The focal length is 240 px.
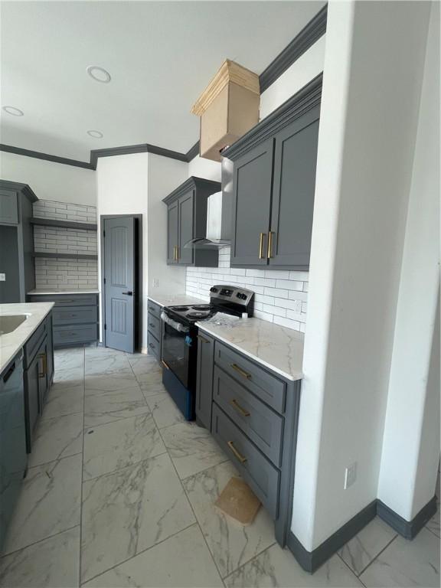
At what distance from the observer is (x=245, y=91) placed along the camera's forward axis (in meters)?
2.16

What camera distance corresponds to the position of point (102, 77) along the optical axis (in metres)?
2.31

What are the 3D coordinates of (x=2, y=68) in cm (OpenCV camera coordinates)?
(-201, -208, 225)

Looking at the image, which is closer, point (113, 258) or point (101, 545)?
point (101, 545)

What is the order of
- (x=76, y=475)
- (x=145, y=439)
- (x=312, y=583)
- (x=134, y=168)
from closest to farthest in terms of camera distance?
(x=312, y=583), (x=76, y=475), (x=145, y=439), (x=134, y=168)

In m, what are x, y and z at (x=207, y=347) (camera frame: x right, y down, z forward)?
(-0.09, 0.40, 1.83)

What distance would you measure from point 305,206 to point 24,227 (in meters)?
3.79

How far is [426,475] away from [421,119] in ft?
5.91

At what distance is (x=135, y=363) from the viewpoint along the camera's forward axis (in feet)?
11.1

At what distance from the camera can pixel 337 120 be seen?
3.09 feet

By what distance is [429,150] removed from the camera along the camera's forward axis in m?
1.12

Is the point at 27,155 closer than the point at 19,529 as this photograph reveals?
No

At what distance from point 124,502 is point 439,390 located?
6.02 feet

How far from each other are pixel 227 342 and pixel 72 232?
3.87 meters

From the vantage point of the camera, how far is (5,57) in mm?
2135

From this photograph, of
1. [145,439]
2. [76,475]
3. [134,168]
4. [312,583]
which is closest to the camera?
[312,583]

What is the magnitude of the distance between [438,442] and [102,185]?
15.3ft

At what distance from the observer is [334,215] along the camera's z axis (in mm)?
969

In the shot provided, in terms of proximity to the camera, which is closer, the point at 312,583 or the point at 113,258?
the point at 312,583

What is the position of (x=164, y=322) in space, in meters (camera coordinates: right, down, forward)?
(-0.60, 0.31, 2.62)

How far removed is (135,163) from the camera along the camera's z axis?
361 centimetres

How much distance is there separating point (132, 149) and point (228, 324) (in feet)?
10.3

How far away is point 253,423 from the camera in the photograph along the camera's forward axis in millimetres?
1377
